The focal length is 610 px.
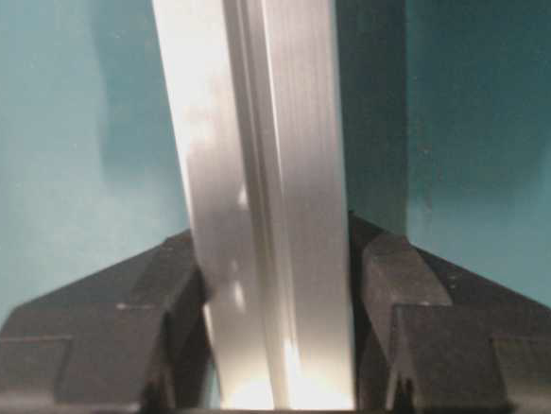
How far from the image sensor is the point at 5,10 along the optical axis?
0.15m

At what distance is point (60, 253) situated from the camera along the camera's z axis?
17.3cm

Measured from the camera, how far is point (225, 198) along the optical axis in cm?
11.2

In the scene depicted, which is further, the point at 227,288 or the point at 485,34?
the point at 485,34

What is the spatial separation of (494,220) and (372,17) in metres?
0.07

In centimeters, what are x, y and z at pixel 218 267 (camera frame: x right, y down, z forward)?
(-1.1, 1.1, 11.6)

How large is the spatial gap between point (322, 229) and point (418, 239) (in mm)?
68

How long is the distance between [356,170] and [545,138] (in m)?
0.05

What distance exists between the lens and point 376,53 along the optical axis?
154 mm

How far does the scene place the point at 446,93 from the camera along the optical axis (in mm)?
158

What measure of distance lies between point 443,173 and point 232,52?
8.3 cm

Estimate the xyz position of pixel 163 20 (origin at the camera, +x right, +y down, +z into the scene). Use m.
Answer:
(-0.019, -0.032, 0.104)

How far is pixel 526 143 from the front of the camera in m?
0.16

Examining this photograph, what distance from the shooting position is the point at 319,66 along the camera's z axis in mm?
106

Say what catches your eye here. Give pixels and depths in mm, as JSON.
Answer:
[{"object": "rail", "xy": [261, 174], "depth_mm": 115}]

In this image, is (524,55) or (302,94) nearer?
(302,94)

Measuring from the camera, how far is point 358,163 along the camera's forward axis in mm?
165
